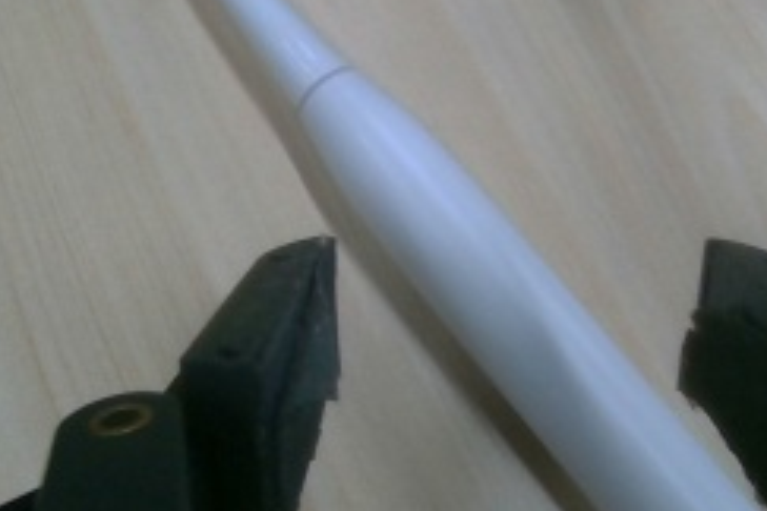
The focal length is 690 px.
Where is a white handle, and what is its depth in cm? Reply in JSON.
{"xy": [481, 253], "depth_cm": 14.3}
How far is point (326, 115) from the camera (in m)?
0.15
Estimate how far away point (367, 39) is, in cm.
17.4
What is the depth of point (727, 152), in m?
0.19
